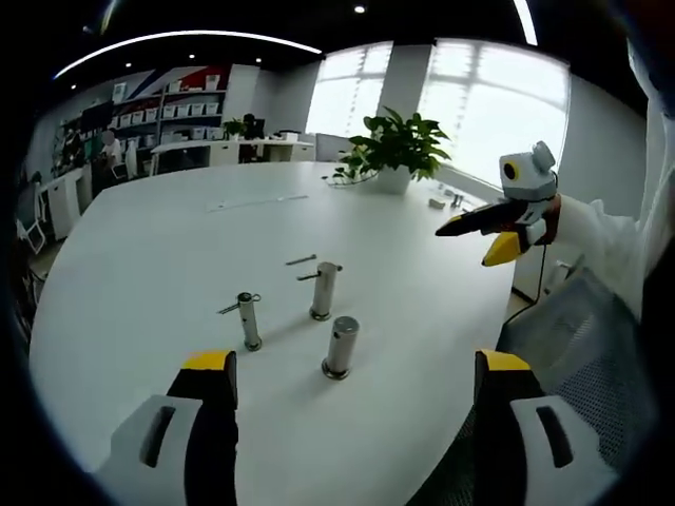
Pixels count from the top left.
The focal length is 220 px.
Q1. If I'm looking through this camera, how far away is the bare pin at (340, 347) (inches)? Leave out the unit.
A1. 6.4

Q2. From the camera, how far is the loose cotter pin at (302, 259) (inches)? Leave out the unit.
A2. 13.2

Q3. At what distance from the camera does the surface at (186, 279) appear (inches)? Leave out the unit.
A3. 9.3

